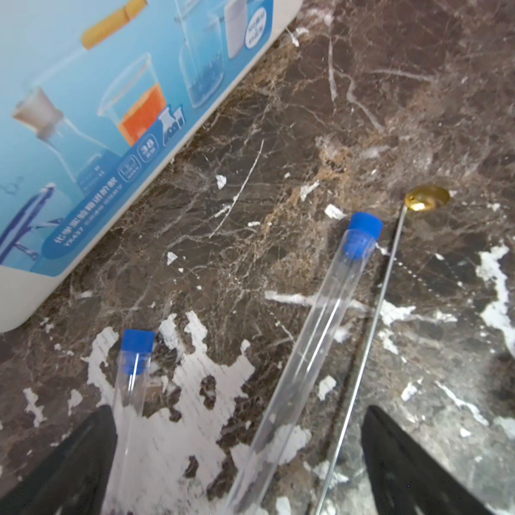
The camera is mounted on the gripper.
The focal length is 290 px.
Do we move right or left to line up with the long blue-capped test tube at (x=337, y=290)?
Right.
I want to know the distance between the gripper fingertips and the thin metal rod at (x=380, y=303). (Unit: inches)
3.6 in.
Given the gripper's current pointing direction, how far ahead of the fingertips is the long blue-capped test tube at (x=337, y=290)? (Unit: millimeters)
65 mm.
